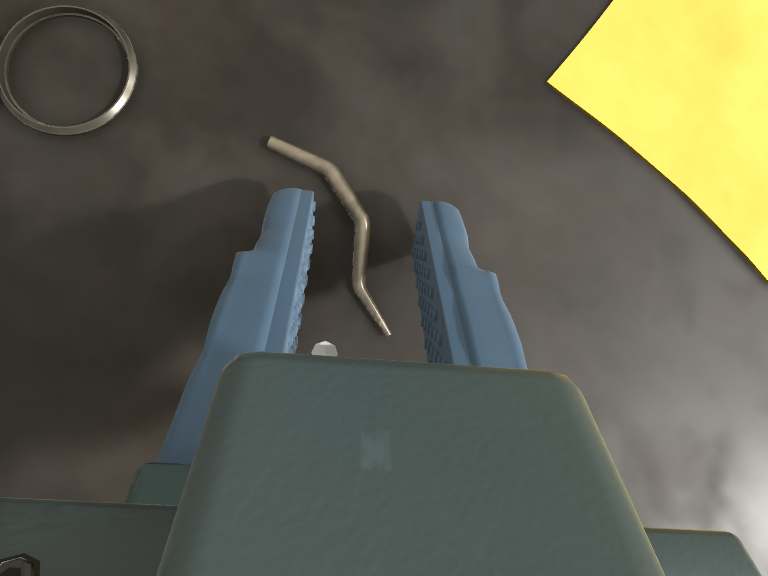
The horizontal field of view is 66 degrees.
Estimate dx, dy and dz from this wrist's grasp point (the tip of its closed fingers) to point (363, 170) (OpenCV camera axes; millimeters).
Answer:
(-1, -17, 14)

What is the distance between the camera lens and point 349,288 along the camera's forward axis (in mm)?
177

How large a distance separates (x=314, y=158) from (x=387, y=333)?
0.056 metres

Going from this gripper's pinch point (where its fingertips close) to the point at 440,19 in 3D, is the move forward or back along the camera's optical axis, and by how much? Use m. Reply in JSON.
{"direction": "forward", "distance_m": 0.021}

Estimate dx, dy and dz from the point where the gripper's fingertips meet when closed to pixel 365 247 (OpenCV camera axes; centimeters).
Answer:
(0.0, 0.7, 0.8)

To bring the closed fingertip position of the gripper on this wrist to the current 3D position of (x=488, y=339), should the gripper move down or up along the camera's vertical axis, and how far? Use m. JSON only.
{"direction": "down", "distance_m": 0.028}

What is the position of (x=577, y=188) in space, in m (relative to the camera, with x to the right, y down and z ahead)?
(0.061, -0.031, 0.187)

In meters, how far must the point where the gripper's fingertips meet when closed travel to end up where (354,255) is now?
0.012

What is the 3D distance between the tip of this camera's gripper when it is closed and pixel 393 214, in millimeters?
16

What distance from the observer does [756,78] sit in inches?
7.68

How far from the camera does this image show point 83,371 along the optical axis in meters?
0.168

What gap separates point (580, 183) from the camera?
7.36 inches

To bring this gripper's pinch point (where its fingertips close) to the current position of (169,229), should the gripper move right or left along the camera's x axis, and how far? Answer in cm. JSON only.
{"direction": "left", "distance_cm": 5.7}

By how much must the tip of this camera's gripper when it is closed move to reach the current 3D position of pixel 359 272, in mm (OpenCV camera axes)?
(-2, 14, 6)

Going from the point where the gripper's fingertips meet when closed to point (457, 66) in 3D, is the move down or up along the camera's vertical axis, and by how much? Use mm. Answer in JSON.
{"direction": "up", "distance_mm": 51}

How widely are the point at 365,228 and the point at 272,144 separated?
0.121ft

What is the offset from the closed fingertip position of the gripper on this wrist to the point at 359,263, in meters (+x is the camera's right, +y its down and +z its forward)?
(-0.002, 0.011, 0.007)

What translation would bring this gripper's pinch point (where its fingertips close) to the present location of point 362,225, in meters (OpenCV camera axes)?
(-0.001, 0.000, 0.008)

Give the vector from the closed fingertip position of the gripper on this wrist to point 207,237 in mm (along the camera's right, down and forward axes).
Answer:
(-46, 4, 8)
